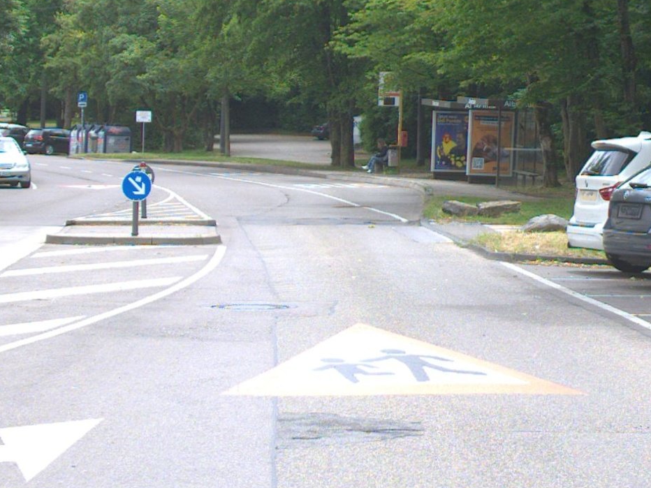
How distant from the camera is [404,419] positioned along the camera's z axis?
42.8 ft

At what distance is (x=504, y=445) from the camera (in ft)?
39.4

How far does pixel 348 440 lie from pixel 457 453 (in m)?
0.79

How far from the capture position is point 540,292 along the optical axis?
2383 centimetres

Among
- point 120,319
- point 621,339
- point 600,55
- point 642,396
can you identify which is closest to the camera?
point 642,396

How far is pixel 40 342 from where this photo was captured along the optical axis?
1739cm

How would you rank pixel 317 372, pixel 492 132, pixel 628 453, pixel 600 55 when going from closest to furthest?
pixel 628 453, pixel 317 372, pixel 600 55, pixel 492 132

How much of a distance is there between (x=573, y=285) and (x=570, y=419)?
1193cm

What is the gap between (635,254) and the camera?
24.2m

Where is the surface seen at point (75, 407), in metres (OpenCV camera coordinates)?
(-1.38, 0.89, 13.29)

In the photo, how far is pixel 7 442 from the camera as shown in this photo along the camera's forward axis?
11850mm

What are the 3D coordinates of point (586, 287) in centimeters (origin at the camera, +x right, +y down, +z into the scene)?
(268, 44, 2453)

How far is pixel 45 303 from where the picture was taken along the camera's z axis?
21.4 m

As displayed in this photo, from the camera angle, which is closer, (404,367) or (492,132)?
(404,367)

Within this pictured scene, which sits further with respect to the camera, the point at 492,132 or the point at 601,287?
the point at 492,132

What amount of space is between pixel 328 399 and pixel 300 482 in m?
3.43

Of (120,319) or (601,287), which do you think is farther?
(601,287)

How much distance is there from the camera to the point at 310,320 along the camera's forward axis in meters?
19.7

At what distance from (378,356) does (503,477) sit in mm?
5714

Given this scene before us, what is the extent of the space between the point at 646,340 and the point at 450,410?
508cm

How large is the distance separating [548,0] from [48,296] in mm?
28815

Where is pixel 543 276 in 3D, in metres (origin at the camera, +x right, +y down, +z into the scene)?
(2.41, 0.36, 26.36)

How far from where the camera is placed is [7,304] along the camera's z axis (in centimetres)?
2123
